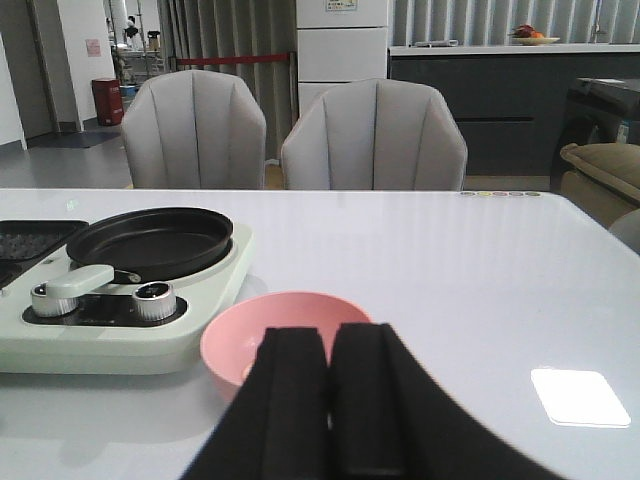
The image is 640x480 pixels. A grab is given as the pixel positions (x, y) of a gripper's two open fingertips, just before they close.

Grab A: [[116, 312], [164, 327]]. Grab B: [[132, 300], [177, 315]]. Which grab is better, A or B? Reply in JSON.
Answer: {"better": "B", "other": "slips"}

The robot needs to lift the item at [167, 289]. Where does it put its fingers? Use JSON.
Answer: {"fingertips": [[120, 313], [188, 300]]}

